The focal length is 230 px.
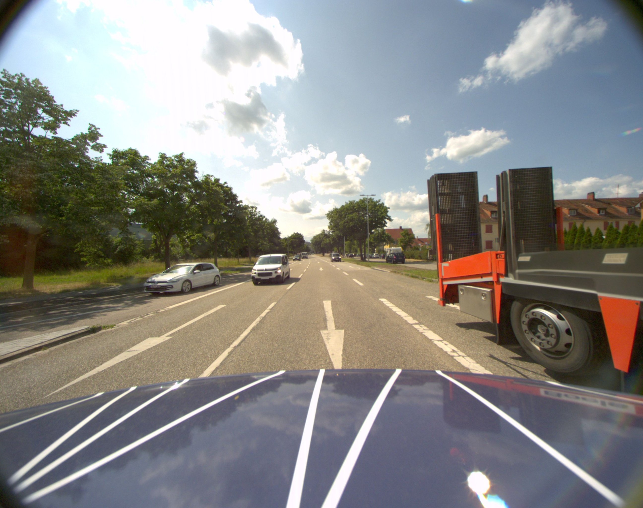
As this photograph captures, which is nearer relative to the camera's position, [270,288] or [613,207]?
[270,288]

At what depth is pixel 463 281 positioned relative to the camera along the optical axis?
379 centimetres

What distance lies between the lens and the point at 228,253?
6933 cm

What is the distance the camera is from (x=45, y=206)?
1243cm

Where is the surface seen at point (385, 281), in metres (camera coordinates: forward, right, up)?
(12.61, 3.48, -1.41)

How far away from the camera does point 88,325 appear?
20.1ft

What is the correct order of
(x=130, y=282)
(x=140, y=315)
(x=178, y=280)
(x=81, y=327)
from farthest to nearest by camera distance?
(x=130, y=282) > (x=178, y=280) > (x=140, y=315) > (x=81, y=327)

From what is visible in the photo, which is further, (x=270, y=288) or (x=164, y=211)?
(x=164, y=211)

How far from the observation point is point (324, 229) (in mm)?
76385

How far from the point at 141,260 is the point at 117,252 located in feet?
13.7

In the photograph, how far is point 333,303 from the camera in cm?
756

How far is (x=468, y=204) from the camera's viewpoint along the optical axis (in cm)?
469

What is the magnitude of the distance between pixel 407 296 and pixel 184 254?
48.1 metres

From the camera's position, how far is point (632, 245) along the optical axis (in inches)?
637

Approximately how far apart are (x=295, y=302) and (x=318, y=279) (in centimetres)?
750

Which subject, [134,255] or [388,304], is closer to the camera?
[388,304]

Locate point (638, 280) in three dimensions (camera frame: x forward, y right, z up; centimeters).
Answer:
(168, 235, -18)

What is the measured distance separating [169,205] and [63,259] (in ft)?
60.0

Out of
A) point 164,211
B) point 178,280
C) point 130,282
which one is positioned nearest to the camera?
point 178,280

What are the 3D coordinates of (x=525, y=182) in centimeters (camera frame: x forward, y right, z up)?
(465, 416, 152)

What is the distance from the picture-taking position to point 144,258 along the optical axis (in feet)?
130

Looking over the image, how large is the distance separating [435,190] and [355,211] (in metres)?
32.8

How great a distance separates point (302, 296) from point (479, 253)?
6.38 meters
